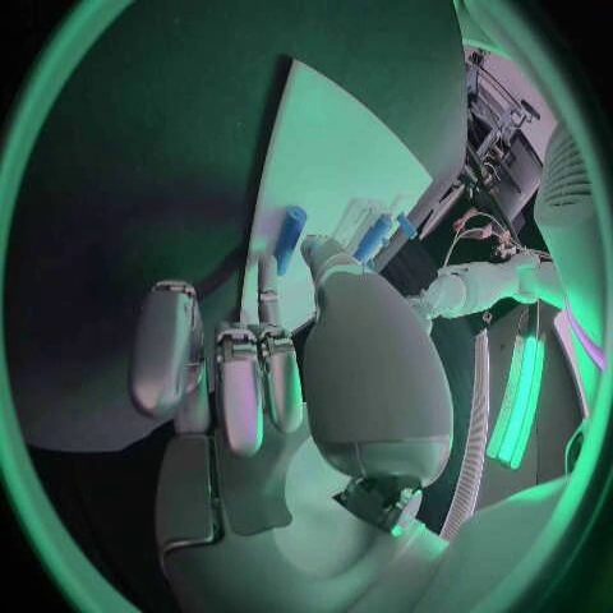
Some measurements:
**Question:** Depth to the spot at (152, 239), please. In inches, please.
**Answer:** 2.6

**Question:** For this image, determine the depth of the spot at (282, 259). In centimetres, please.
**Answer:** 14.4

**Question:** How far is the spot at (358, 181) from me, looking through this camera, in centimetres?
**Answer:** 14.1

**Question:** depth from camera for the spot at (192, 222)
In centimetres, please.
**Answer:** 7.9

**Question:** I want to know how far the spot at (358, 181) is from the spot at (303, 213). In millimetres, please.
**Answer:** 69

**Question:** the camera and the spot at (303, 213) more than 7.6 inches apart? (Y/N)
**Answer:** N

